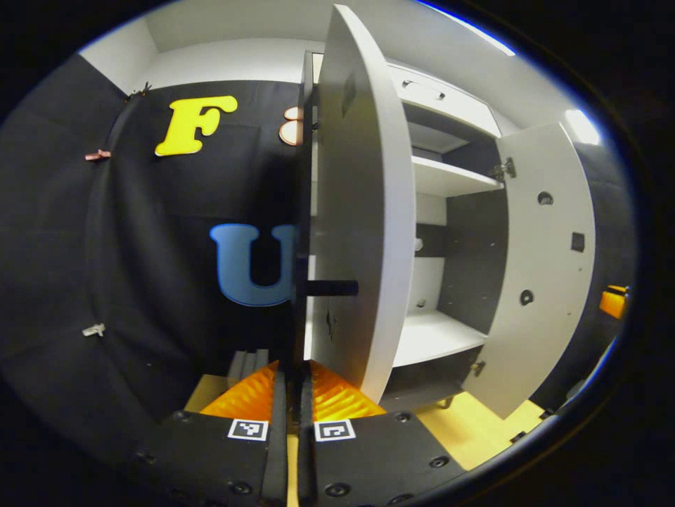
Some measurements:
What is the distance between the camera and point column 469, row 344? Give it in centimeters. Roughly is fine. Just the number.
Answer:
45
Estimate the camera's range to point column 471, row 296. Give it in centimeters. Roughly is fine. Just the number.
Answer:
57
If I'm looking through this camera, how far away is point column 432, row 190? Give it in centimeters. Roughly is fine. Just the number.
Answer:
59
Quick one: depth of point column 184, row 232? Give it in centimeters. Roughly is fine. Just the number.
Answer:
57
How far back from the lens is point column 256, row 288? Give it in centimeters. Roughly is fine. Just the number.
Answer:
66
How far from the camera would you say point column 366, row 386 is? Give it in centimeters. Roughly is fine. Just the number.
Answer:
11
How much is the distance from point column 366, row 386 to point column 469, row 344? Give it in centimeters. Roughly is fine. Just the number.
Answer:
50
